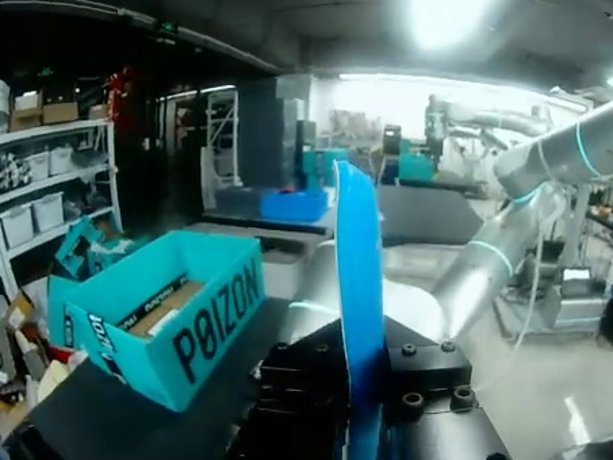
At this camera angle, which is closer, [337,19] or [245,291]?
[245,291]

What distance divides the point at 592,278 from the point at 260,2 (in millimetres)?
5063

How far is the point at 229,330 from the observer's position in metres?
0.541

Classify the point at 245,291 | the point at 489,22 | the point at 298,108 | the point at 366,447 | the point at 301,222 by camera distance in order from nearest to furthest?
the point at 366,447 → the point at 245,291 → the point at 301,222 → the point at 298,108 → the point at 489,22

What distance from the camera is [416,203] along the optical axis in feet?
5.552

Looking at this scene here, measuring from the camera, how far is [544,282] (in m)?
1.497

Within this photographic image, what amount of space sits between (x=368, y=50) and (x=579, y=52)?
4.095 meters

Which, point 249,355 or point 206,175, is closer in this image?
point 249,355

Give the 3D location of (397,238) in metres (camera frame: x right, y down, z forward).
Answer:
(0.378, 0.039, 1.158)

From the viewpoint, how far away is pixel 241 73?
5167 millimetres

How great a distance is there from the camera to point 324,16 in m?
3.738

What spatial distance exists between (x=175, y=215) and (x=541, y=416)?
15.371 ft

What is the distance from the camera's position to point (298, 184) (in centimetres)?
191.6

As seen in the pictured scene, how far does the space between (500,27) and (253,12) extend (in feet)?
12.313

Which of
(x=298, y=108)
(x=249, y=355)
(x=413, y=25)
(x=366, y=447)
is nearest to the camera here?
(x=366, y=447)

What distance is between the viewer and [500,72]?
3.892 m

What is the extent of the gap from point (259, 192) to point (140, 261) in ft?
3.243

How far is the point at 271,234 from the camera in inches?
56.47

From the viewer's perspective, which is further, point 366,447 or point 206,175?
point 206,175

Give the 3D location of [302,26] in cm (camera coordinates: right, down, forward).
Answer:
(-25.9, -362.1, 421.3)

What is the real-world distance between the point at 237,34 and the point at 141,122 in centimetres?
213.4

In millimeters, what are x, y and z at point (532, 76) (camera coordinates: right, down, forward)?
(4156, -2980, 3584)

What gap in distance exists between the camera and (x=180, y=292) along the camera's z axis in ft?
2.374
